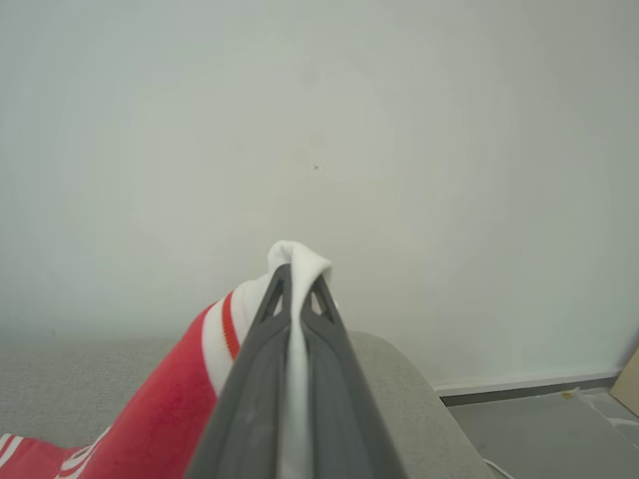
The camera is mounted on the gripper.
Roughly how much farther back than pixel (50, 128) is pixel (575, 182)? Use a full sentence. The depth gap between pixel (50, 128) and the farther pixel (575, 182) is 0.25 m.
Which is the far one, pixel (446, 203) or pixel (541, 286)? Use a full sentence. From the camera's viewpoint, the farther of pixel (446, 203) and pixel (541, 286) is pixel (541, 286).
What's the z-distance of pixel (618, 407) from the camera? Use a full sentence. In this image, the depth of pixel (618, 407) is roughly 0.77 m.
How far is pixel (427, 285) from where the picture was taken? Use a full sentence. Pixel (427, 285) appears at a camera distance of 0.64 m.
does pixel (263, 233) sit further than 0.34 m away from the lens
Write 1 for yes and 0 for no. 1
Compute the norm of the vector from pixel (446, 203) to pixel (427, 285). Use a full sentence. Measured in 3D, the distance from pixel (446, 203) to pixel (427, 285) is 0.16 m.
